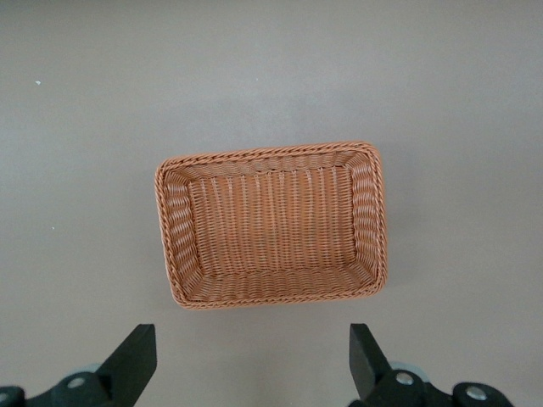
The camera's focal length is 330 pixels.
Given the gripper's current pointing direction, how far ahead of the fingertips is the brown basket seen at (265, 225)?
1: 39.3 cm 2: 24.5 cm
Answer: 1
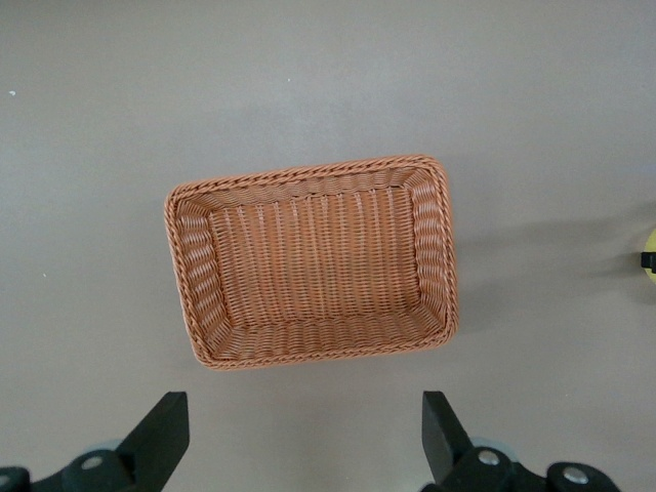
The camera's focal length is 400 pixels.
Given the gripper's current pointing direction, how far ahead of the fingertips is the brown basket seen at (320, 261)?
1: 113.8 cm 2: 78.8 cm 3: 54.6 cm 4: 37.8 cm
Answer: 4
